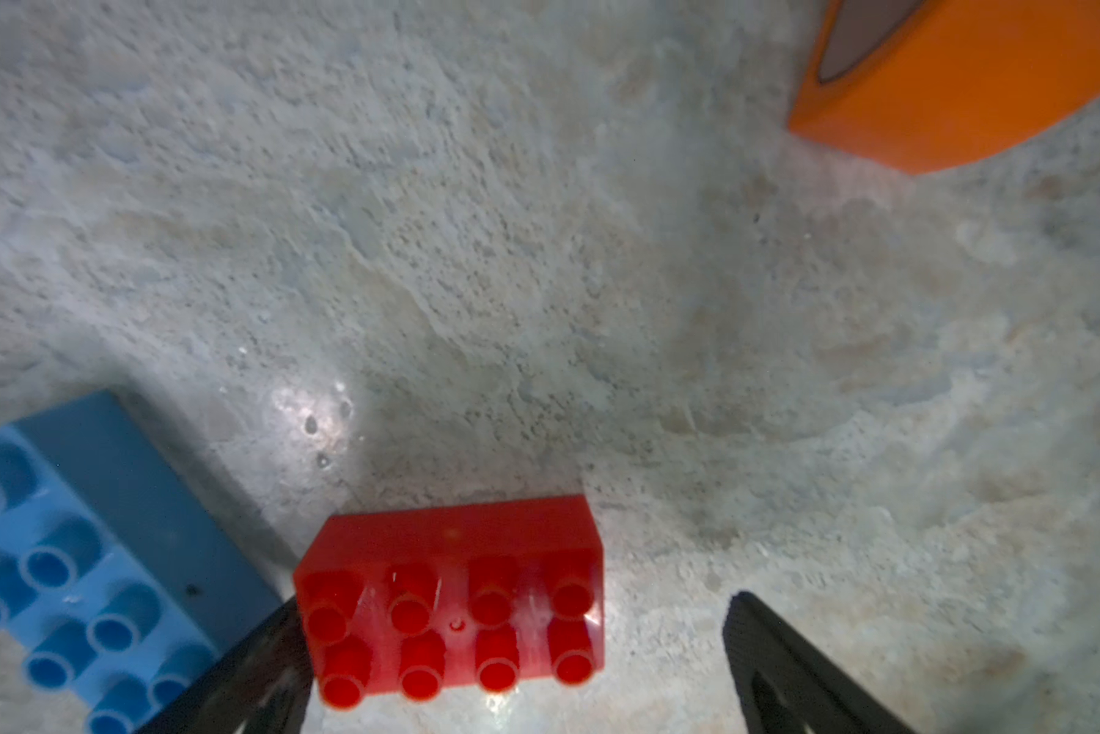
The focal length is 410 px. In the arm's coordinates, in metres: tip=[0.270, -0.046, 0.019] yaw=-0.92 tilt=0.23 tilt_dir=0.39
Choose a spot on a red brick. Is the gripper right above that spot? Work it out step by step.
Red brick: at (451, 597)
Spot straight below the gripper: (522, 608)
Gap right in the picture ≈ -0.016 m
Gap up in the picture ≈ 0.009 m
Picture right, in the arm's axes = (cos(yaw), sin(yaw)) = (cos(-0.92), sin(-0.92)) = (0.606, -0.796)
Picture up, in the arm's axes = (-sin(yaw), cos(yaw)) = (0.796, 0.606)
Move = gap right × picture right + gap up × picture up = -0.016 × (0.606, -0.796) + 0.009 × (0.796, 0.606) = (-0.003, 0.018) m
New position = tip + move = (0.270, -0.046) + (-0.003, 0.018) = (0.267, -0.028) m
Length of the move = √((-0.003)² + 0.018²) = 0.018 m
Lined up (within 0.02 m)? 0.018 < 0.02, so yes
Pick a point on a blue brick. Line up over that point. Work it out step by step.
Blue brick: at (88, 572)
Spot straight below the gripper: (522, 608)
Gap right in the picture ≈ -0.087 m
Gap up in the picture ≈ 0.018 m
Picture right, in the arm's axes = (cos(yaw), sin(yaw)) = (cos(-0.92), sin(-0.92)) = (0.606, -0.796)
Picture up, in the arm's axes = (-sin(yaw), cos(yaw)) = (0.796, 0.606)
Move = gap right × picture right + gap up × picture up = -0.087 × (0.606, -0.796) + 0.018 × (0.796, 0.606) = (-0.038, 0.080) m
New position = tip + move = (0.270, -0.046) + (-0.038, 0.080) = (0.232, 0.034) m
Length of the move = √((-0.038)² + 0.080²) = 0.089 m
Lined up to begin with (within 0.02 m)? 0.089 ≥ 0.02, so no
